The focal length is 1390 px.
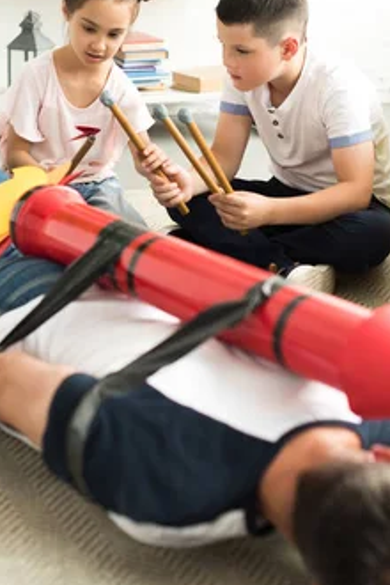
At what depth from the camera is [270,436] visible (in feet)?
5.08

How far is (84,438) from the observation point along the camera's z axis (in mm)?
1581

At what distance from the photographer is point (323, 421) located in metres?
1.58

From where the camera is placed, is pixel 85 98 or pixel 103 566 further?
pixel 85 98

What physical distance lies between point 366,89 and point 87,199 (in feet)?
1.88

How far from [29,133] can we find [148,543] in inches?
48.9

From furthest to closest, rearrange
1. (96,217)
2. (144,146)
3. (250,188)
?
(250,188) > (144,146) > (96,217)

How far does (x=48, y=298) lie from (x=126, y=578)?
37cm

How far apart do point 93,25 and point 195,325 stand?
3.65ft

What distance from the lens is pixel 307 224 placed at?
2.66 meters

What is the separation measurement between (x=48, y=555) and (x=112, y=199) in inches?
42.6

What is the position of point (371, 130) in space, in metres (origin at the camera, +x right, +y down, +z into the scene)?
(0.33, -0.31, 2.62)

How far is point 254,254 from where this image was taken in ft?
8.79

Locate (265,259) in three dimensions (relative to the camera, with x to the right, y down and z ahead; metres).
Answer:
(0.13, -0.06, 2.68)

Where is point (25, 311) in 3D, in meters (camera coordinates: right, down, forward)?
(-0.23, 0.03, 1.90)

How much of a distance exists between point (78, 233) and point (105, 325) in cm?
17

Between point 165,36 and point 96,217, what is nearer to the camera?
point 96,217

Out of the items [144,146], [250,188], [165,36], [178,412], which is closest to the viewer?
[178,412]

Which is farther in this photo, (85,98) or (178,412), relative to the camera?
(85,98)

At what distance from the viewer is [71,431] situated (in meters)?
1.59

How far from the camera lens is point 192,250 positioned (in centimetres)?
177

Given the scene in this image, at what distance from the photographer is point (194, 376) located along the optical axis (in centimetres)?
165

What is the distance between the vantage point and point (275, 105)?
266 cm
